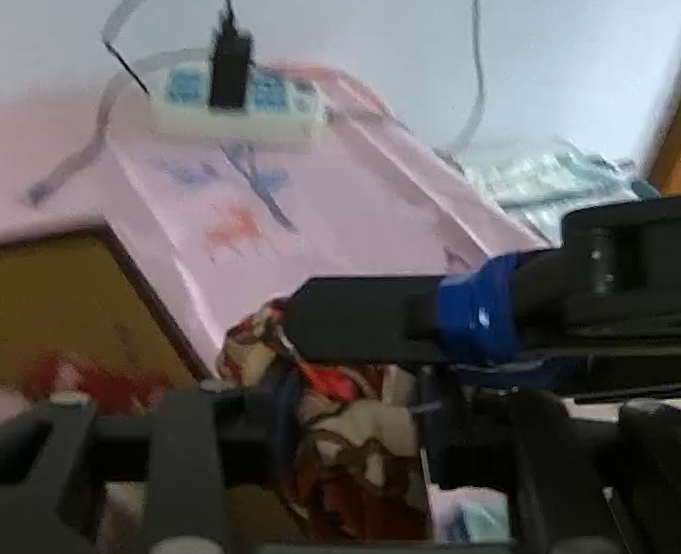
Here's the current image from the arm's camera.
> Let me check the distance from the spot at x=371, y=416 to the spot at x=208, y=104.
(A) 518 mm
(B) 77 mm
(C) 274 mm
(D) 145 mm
(A)
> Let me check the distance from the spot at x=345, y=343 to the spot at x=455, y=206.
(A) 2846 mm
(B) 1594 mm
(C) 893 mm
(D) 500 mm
(D)
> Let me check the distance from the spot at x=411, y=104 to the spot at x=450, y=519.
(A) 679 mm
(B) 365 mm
(A)
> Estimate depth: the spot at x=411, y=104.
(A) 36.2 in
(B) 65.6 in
(A)
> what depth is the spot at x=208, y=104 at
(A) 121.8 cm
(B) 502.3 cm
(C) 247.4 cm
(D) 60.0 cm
(D)
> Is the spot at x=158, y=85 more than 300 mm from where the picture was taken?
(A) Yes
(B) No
(A)
